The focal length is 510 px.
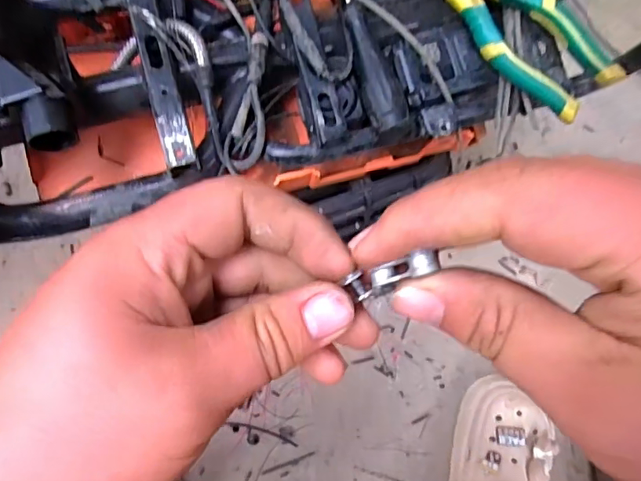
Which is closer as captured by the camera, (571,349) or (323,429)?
(571,349)

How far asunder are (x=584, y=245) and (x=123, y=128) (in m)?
0.46

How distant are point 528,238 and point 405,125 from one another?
1.003ft

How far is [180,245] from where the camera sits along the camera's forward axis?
0.473 ft

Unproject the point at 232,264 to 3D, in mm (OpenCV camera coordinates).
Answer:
(-30, 8, 169)

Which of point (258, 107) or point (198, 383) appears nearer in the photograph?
point (198, 383)

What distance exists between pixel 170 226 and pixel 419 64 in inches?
13.61

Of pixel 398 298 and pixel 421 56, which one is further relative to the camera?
pixel 421 56

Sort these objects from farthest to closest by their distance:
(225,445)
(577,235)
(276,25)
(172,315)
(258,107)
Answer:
(225,445)
(276,25)
(258,107)
(172,315)
(577,235)

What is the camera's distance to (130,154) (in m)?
0.49

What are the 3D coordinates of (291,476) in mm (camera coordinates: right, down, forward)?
(-38, 310, 645)

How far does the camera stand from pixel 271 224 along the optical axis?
15.9 cm

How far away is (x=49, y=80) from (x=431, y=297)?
0.32 m

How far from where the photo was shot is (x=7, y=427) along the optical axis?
12.2cm

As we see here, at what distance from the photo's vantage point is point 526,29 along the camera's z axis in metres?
0.44

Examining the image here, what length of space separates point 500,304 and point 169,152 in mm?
310

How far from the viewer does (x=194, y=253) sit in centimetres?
14.8

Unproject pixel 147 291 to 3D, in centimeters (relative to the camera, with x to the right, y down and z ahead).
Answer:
(-4.8, 1.4, 13.6)

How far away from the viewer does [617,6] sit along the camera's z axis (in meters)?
0.79

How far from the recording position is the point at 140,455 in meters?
0.12

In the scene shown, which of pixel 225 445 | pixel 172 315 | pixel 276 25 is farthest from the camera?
pixel 225 445

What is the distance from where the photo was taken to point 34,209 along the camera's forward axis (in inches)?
15.41

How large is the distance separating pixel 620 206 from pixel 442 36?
0.36 m
